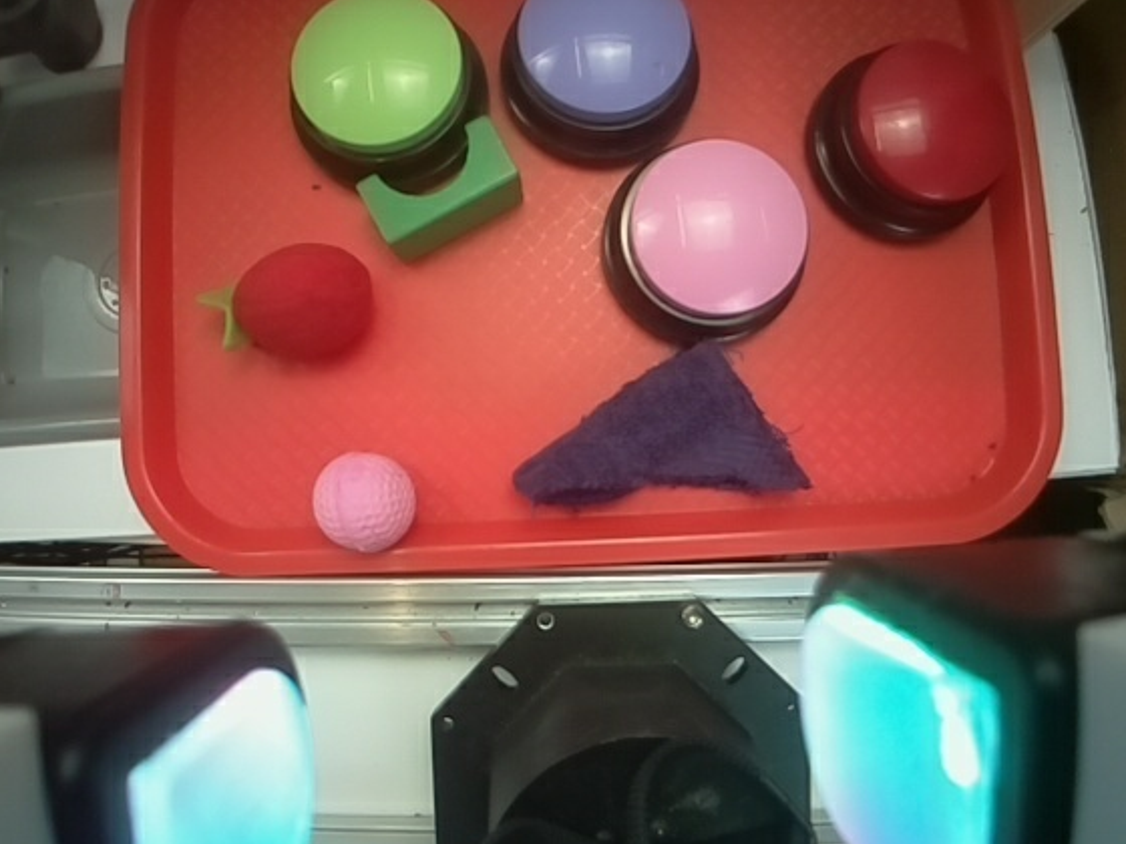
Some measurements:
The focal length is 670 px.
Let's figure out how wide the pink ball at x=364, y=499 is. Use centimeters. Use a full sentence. The real-world width of the pink ball at x=364, y=499 is close to 4.1 centimeters.
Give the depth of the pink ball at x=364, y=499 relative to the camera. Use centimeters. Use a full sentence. The pink ball at x=364, y=499 has a depth from the camera of 25.8 centimeters.
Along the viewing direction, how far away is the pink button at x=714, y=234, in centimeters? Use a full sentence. Relative to the camera, the pink button at x=714, y=234 sits at a depth of 26.4 centimeters.
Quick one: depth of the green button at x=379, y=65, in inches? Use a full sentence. In camera coordinates, the green button at x=379, y=65 has a depth of 10.2 inches.
